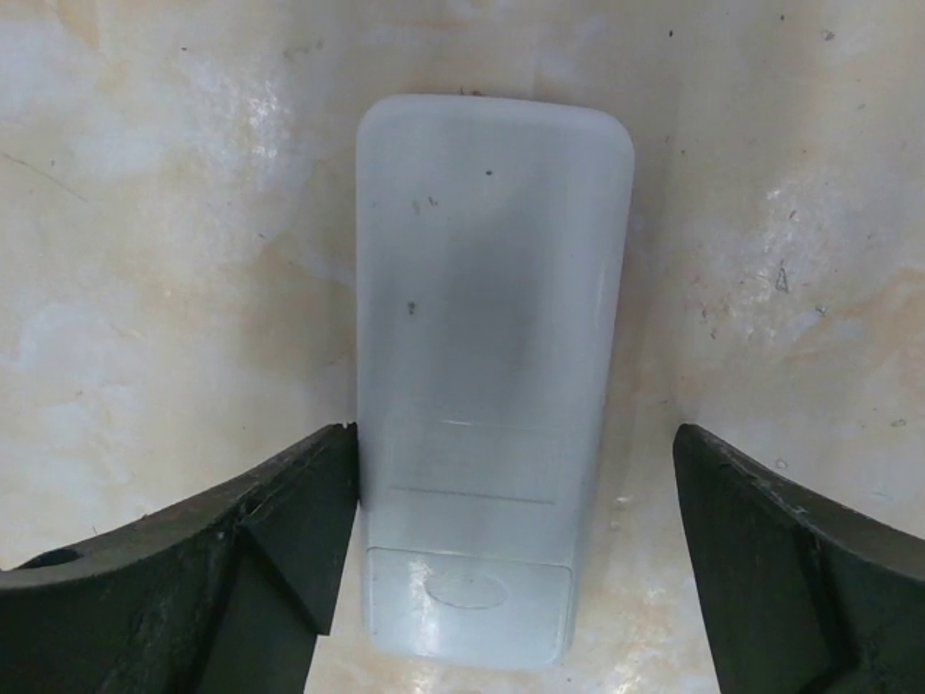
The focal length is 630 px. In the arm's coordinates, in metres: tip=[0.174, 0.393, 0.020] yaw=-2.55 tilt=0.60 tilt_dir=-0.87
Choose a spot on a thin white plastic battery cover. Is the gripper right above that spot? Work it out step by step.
Thin white plastic battery cover: pixel (492, 184)
Where the gripper would land: (512, 437)
Offset right in the image: about -0.003 m
Offset up in the image: about 0.059 m
Image right, in the arm's axes = (cos(yaw), sin(yaw)) = (cos(-2.55), sin(-2.55)) = (-0.830, -0.558)
Image up, in the arm's axes = (-sin(yaw), cos(yaw)) = (0.558, -0.830)
Move = offset right * image right + offset up * image up = -0.003 * (-0.830, -0.558) + 0.059 * (0.558, -0.830) = (0.035, -0.047) m
New position = tip + move = (0.174, 0.393) + (0.035, -0.047) = (0.209, 0.346) m
Distance to move = sqrt(0.035^2 + (-0.047)^2) = 0.059 m
Lined up (within 0.02 m)? 0.059 >= 0.02, so no
